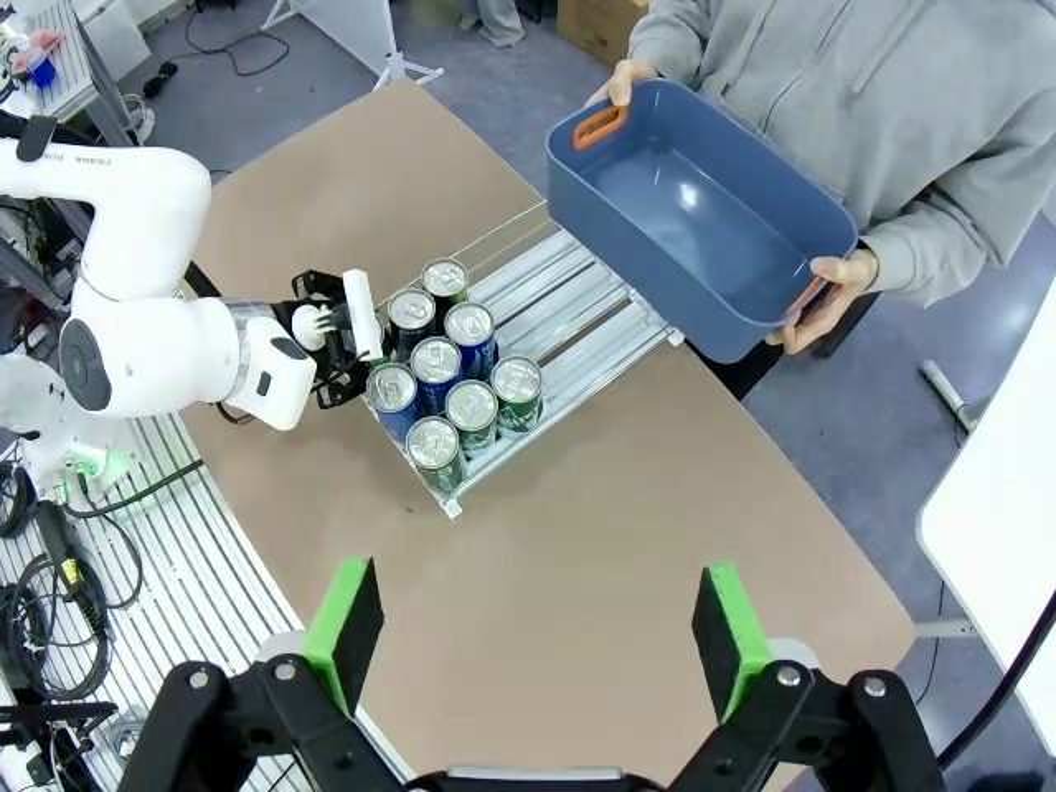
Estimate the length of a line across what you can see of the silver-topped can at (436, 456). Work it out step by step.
Actual size ≈ 4.6 cm
Edges: (418, 468), (459, 443)
Size in pixels = √((459 − 418)² + (468 − 443)²) = 48 px
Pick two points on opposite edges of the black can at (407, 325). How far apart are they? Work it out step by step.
Actual size ≈ 4.8 cm
Edges: (390, 325), (434, 325)
Size in pixels = 434 − 390 = 44 px
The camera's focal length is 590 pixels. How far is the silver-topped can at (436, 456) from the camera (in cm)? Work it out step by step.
Depth = focal length × actual size / size in pixels = 590 × 4.6 / 48 = 56.5 cm
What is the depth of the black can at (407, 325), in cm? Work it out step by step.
Depth = focal length × actual size / size in pixels = 590 × 4.8 / 44 = 64.4 cm
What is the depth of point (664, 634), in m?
0.65
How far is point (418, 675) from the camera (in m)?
0.62
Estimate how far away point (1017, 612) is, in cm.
65.3
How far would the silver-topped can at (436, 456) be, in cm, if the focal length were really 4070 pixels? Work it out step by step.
Depth = focal length × actual size / size in pixels = 4070 × 4.6 / 48 = 390.0 cm
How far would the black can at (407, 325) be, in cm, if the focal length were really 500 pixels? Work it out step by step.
Depth = focal length × actual size / size in pixels = 500 × 4.8 / 44 = 54.5 cm
